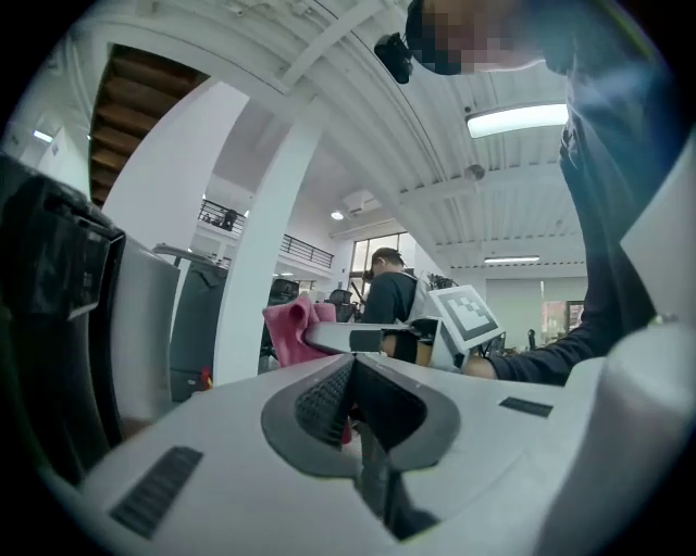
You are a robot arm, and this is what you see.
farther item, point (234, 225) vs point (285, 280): point (234, 225)
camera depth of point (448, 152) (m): 1.4
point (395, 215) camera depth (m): 2.4
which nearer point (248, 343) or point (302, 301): point (302, 301)
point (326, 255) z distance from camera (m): 8.2
